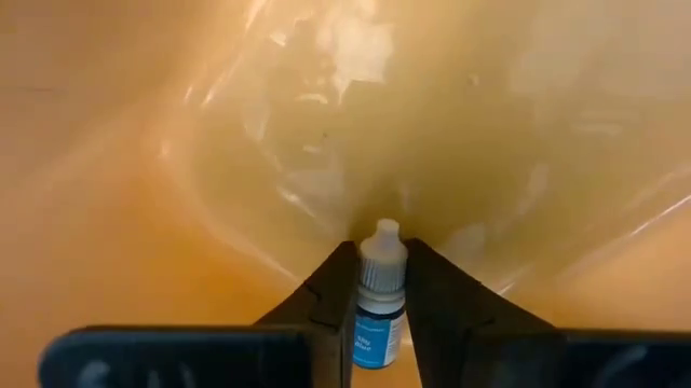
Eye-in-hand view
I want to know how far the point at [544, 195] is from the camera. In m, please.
0.094 m.
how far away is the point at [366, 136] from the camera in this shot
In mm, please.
96 mm.
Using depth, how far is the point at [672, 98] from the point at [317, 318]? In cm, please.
9.1 cm.
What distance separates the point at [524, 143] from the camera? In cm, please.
8.9 cm.
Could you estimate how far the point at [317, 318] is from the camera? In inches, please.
2.4 in.
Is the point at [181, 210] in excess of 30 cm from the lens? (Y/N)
N.
